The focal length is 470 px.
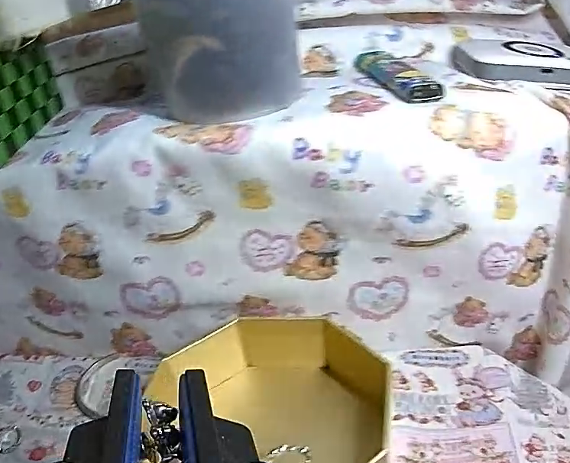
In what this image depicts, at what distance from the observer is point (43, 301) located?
0.875ft

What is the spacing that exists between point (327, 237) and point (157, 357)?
0.444 feet

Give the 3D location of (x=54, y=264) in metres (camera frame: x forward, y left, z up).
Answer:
(0.249, 0.133, -0.019)

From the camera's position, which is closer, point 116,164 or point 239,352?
point 116,164

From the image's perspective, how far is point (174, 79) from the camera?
221 mm

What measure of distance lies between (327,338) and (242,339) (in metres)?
0.048

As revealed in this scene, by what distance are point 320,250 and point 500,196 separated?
0.329 feet

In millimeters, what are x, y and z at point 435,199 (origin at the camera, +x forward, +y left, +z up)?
(221, -74, 16)

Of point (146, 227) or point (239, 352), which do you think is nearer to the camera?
point (146, 227)

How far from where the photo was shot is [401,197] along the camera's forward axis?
0.727ft

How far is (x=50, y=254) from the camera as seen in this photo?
24.4 centimetres

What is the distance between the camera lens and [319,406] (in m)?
0.242

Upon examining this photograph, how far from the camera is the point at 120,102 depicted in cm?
29.2

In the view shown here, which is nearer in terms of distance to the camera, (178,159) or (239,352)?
(178,159)

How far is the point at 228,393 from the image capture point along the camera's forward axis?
256mm

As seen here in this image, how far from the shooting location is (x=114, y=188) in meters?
0.225

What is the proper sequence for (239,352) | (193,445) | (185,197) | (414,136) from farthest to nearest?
(239,352) > (185,197) > (414,136) > (193,445)

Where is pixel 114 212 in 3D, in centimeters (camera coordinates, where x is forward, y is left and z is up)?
(23.3, 8.8, 1.1)

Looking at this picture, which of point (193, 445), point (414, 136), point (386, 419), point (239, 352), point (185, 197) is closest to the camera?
point (193, 445)

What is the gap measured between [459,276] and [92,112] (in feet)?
0.787

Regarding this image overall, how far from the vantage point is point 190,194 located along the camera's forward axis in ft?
0.752

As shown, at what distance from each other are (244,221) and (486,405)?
0.172 m

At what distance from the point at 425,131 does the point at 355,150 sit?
3.5 cm
